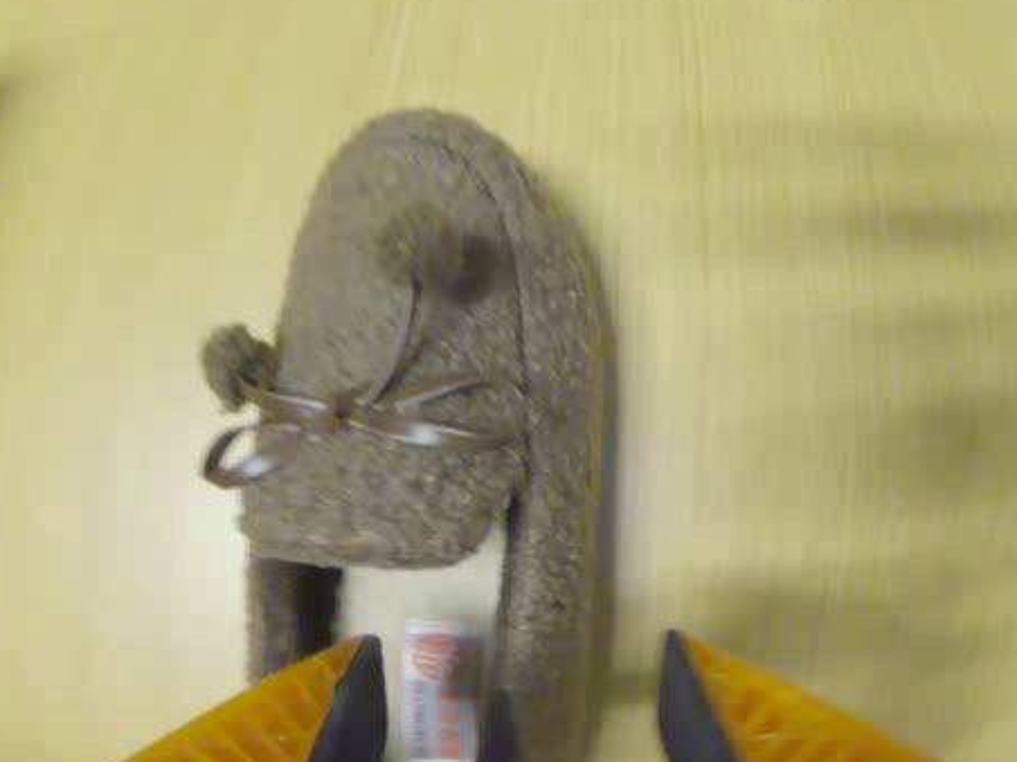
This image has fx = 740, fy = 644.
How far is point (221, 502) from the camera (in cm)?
23.3
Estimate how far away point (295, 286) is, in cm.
18.5
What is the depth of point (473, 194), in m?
0.179
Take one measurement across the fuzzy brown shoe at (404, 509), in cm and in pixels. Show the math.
Real size ~ 8.3 cm
Edge pixels: (242, 513), (595, 506)
Size in the image = sqrt((595 - 242)**2 + (513 - 506)**2) = 353 px
